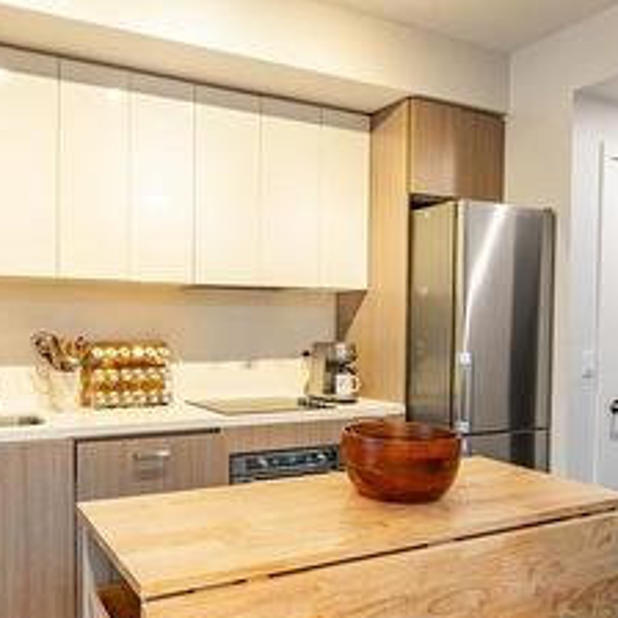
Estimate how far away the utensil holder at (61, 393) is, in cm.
272.5
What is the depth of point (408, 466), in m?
1.400
